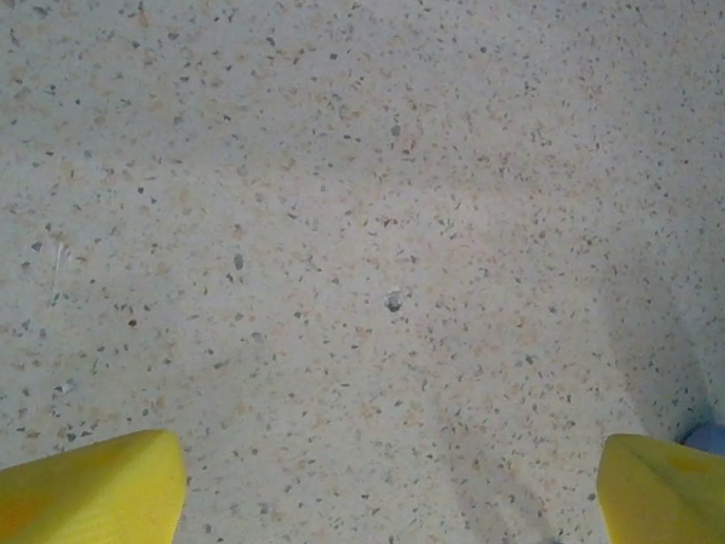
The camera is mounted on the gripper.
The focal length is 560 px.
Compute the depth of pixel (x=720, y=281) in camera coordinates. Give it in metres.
The depth is 0.303 m.

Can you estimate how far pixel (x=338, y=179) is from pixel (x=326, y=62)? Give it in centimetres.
It's about 4.8 cm.

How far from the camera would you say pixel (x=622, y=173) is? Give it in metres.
Approximately 0.280 m.

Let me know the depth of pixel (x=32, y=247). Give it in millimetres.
That's 182 mm.

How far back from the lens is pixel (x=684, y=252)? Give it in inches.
That's 11.5 in.

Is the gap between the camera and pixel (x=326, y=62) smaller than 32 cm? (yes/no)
Yes.

